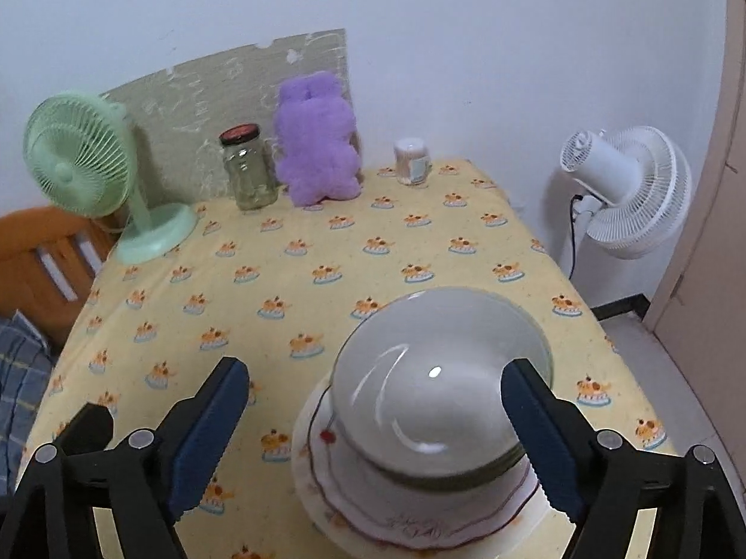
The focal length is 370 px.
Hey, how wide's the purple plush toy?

Best guess: 4.8 in.

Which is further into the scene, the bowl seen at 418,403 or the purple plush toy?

That's the purple plush toy.

